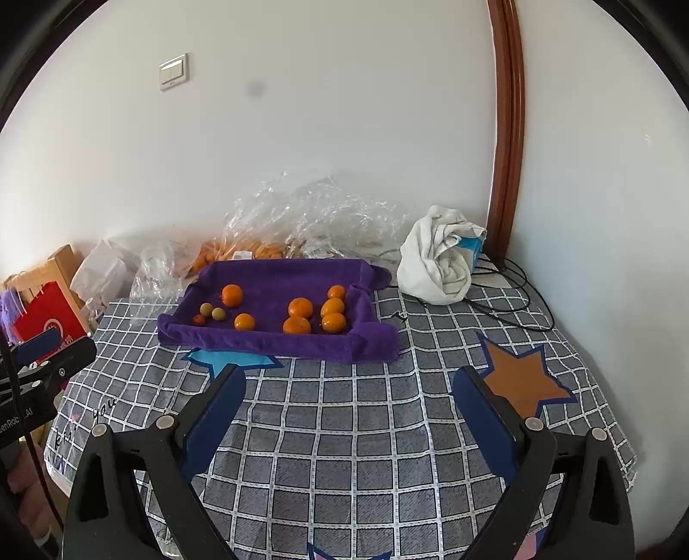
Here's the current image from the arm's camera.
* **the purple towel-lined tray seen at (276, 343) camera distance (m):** 0.360
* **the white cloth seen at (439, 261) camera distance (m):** 0.452
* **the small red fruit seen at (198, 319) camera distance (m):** 0.405
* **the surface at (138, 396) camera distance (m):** 0.288
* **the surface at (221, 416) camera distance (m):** 0.083
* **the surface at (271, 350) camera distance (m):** 0.366
